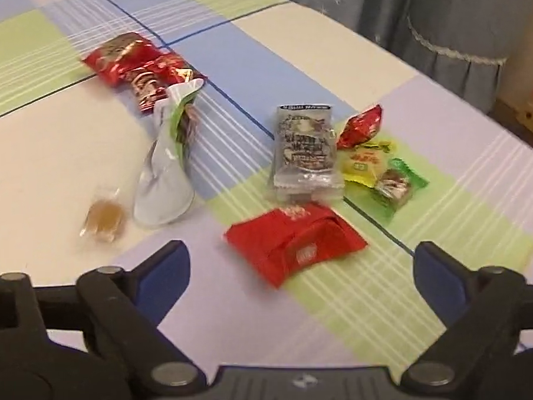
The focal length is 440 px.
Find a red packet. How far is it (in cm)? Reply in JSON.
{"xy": [287, 240], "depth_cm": 22.5}
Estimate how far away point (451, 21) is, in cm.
123.1
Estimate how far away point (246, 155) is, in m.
0.300
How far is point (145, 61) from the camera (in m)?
0.342
